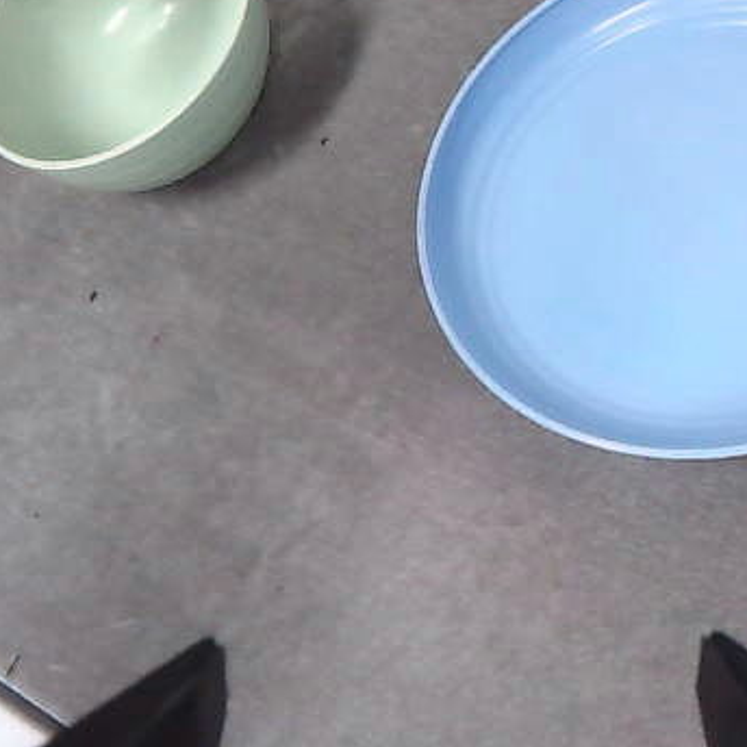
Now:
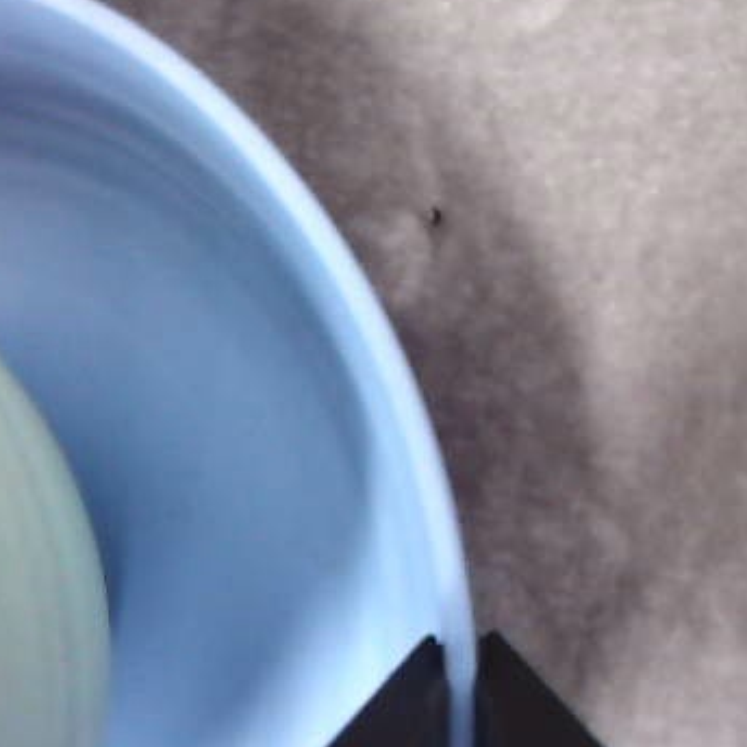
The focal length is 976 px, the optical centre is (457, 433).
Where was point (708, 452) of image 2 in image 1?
out of view
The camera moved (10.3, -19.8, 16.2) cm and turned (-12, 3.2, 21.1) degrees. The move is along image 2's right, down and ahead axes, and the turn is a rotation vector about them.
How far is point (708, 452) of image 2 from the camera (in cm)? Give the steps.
Same point in image 1: out of view, so can't triangulate
Depth by eye ≈ 13.2 cm
